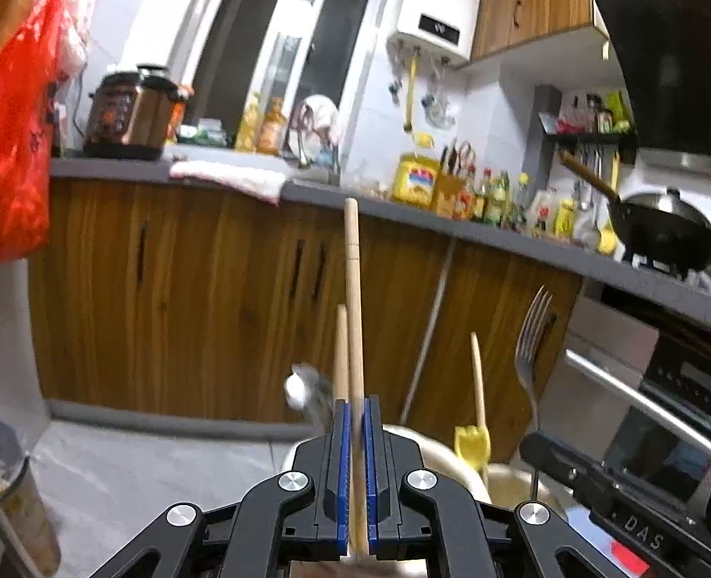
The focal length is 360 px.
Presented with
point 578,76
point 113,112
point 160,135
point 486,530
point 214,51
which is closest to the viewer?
point 486,530

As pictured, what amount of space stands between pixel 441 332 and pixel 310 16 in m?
1.55

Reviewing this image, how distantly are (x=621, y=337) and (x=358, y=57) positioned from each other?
160.9 cm

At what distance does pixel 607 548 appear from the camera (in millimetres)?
232

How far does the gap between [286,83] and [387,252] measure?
1015 millimetres

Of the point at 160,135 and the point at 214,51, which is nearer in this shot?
the point at 160,135

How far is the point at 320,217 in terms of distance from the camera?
36.17 inches

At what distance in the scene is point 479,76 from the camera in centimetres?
139.0

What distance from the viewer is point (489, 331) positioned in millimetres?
848

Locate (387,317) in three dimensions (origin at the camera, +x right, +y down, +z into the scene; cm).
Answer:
(9.3, 8.4, 105.4)

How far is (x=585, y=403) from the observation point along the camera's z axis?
54.6 centimetres

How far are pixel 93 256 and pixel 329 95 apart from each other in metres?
1.24

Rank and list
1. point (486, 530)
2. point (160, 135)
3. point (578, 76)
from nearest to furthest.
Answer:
1. point (486, 530)
2. point (160, 135)
3. point (578, 76)

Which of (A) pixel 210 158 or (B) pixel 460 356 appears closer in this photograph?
(B) pixel 460 356

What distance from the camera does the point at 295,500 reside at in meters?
0.07

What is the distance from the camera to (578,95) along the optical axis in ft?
3.77

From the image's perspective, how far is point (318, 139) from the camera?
1230 millimetres

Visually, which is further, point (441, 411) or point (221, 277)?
point (441, 411)

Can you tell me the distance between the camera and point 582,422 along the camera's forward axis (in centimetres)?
54.3

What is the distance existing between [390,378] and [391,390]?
47 mm

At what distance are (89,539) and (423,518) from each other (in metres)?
0.92

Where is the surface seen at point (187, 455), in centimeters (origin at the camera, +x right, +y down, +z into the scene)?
(-50.5, 48.5, 90.9)

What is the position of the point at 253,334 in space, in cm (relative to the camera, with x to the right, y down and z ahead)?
(-27.5, 11.9, 94.7)
